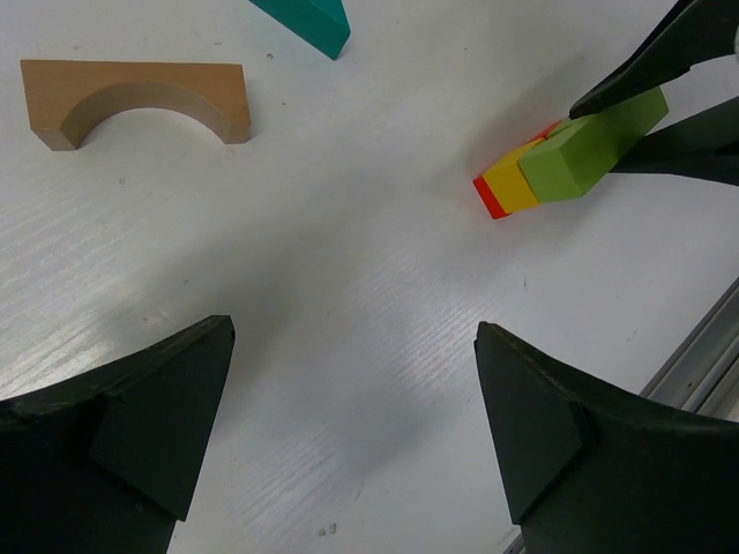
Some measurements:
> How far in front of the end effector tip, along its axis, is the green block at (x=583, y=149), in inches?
3.4
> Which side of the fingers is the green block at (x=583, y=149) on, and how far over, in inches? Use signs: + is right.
+3.8
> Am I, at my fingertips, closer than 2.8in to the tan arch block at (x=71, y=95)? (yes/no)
No
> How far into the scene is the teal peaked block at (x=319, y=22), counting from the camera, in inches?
7.9
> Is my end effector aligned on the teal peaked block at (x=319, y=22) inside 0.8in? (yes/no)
No
